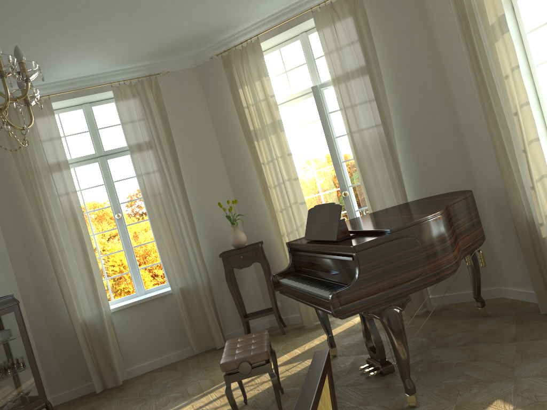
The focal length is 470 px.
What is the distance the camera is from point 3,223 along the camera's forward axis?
212 inches

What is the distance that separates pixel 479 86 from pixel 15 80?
472 centimetres

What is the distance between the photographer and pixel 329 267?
3.59m

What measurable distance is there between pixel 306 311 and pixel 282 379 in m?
1.42

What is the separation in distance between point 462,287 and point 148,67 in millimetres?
4454

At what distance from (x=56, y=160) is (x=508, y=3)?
4858 mm

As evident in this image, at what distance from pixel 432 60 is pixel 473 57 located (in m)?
0.76

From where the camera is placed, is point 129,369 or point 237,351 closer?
point 237,351

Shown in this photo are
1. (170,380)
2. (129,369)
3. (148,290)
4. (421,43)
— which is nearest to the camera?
(421,43)

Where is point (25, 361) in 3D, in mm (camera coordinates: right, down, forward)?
(-2473, 1563, 4722)

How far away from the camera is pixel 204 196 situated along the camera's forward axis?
6.02 meters

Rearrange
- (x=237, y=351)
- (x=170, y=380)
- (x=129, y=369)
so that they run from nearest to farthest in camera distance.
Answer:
1. (x=237, y=351)
2. (x=170, y=380)
3. (x=129, y=369)

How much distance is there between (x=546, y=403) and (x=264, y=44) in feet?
15.0

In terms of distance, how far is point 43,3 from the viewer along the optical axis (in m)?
3.79

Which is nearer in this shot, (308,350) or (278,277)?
(278,277)

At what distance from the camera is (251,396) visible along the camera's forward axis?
13.4 ft

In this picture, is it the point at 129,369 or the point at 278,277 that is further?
the point at 129,369

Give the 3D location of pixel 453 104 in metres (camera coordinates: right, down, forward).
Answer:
(1.79, -0.99, 4.69)

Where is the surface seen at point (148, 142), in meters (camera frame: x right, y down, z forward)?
(-1.50, -0.75, 5.71)

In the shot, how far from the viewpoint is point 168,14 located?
4.63 metres

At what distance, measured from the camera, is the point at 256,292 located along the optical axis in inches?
241

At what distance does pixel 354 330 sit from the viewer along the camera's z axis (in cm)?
503

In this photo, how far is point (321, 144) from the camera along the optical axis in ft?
18.9
